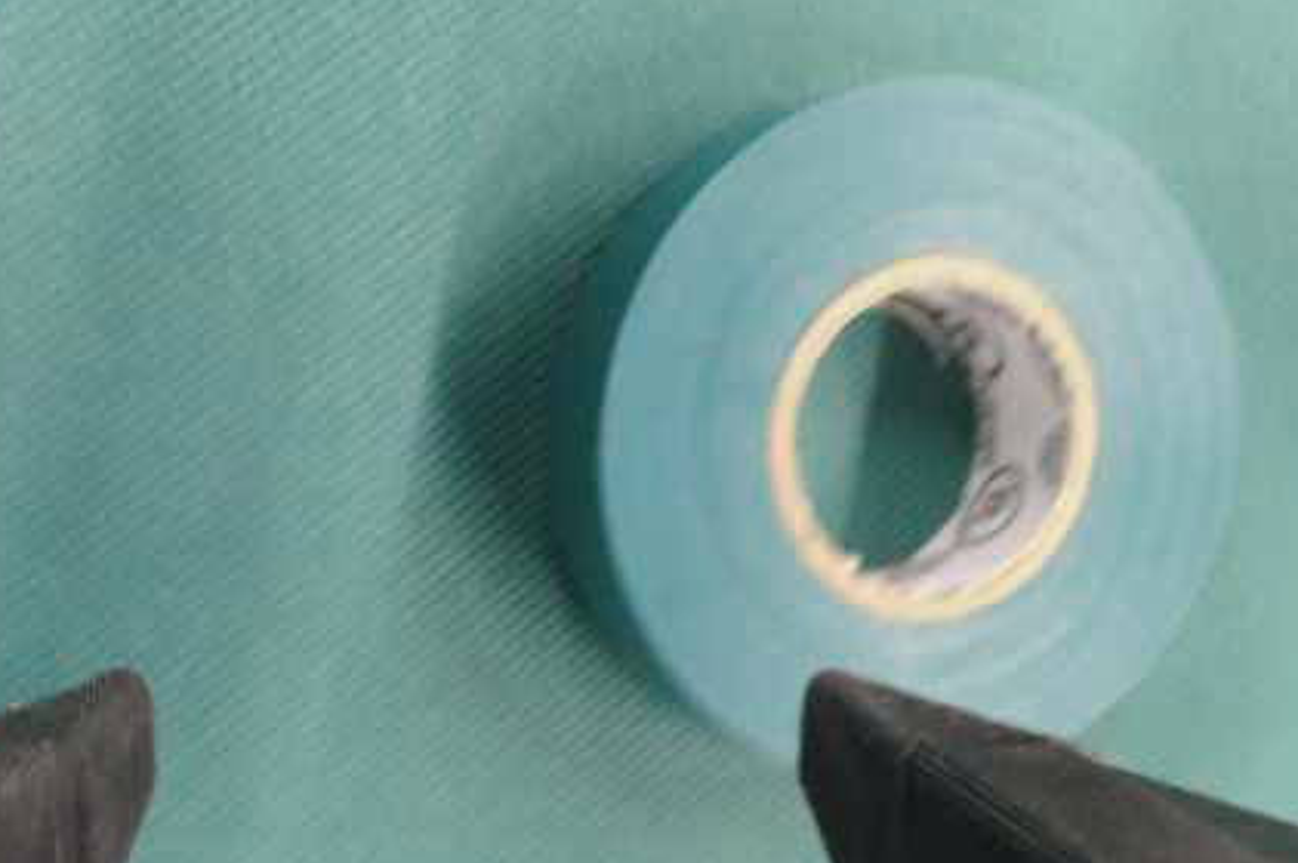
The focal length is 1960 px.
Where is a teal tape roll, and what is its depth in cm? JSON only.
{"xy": [960, 208], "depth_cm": 20.3}
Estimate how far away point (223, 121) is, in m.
0.201
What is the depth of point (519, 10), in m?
0.209
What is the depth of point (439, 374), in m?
0.211
